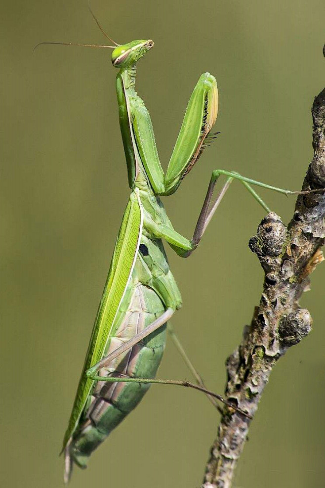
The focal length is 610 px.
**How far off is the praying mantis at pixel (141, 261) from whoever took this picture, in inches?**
3.8 in

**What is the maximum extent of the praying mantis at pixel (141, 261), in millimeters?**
69 mm

